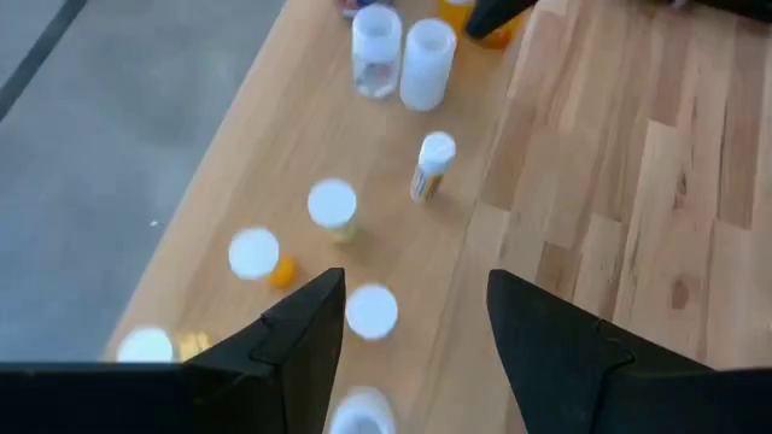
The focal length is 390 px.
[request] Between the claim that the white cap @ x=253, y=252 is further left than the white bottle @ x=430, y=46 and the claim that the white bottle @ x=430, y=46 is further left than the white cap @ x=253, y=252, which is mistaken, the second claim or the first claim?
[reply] The second claim.
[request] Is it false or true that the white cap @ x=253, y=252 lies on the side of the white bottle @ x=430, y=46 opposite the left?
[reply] False.
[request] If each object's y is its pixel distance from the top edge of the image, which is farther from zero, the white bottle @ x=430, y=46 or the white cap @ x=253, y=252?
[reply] The white cap.
